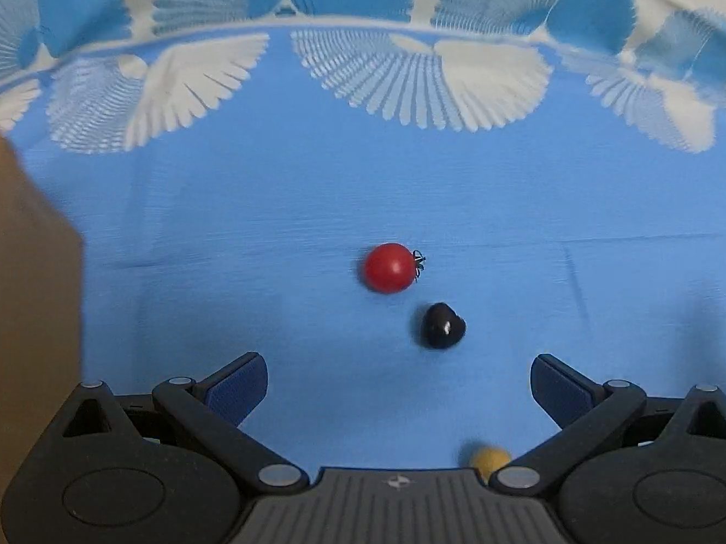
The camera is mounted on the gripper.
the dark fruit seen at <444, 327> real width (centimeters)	2.6
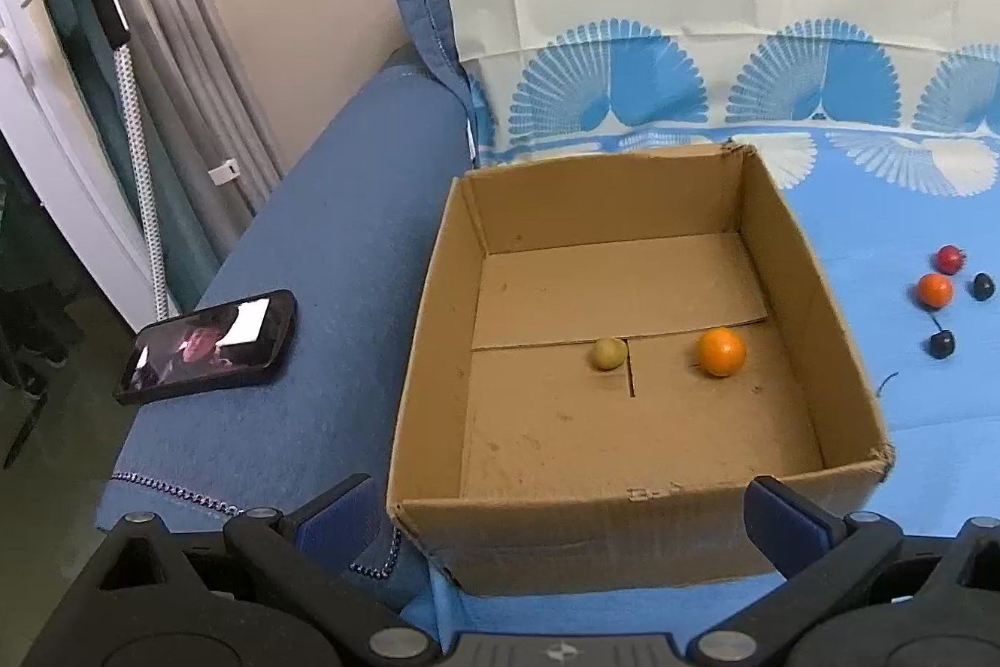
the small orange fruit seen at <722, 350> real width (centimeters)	3.9
